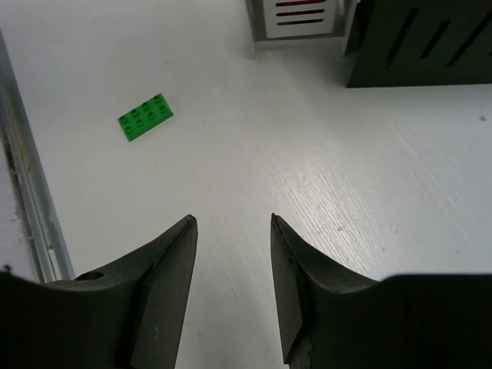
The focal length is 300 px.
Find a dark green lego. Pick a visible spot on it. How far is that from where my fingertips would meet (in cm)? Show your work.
Where the fingertips would meet: pixel (233, 222), depth ≈ 14.9 cm
Dark green lego: pixel (154, 111), depth ≈ 36.9 cm
Ahead = object depth − fingertip depth = 36.9 − 14.9 = 22.0 cm
Right of the fingertips ≈ -10.6 cm
Down from the fingertips ≈ -11.2 cm
Straight-line distance = √(ahead² + right² + down²) = √(22.0² + (-10.6)² + (-11.2)²) = 26.9 cm
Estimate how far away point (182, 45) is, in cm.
39.8
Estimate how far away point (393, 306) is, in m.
0.04
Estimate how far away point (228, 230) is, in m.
0.33
